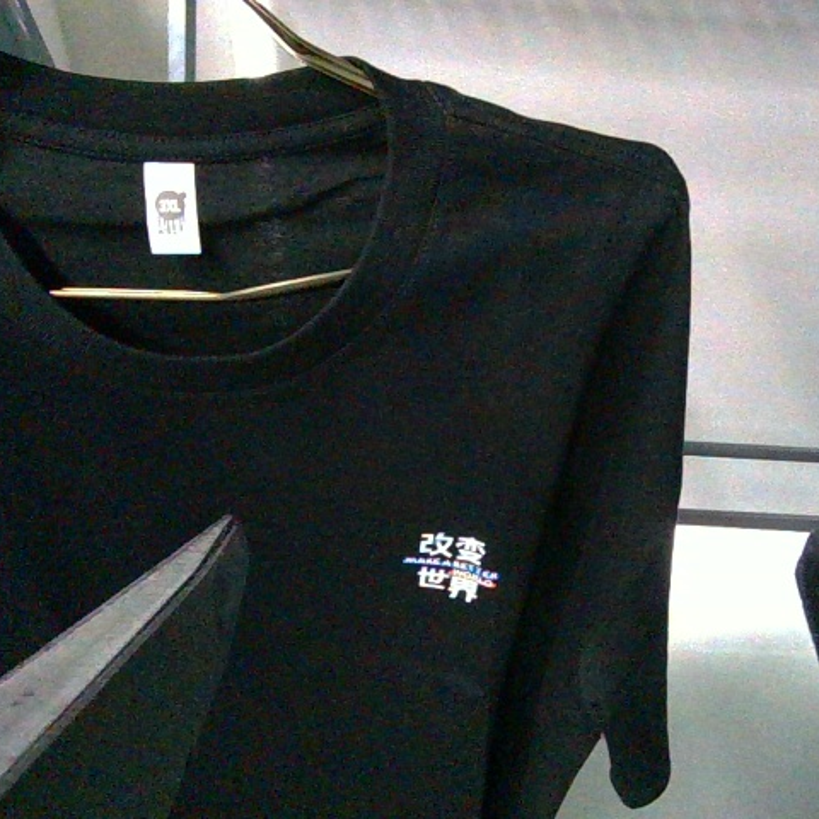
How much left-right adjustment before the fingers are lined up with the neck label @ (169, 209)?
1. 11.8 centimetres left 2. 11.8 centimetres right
1
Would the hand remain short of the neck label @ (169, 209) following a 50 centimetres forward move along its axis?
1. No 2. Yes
1
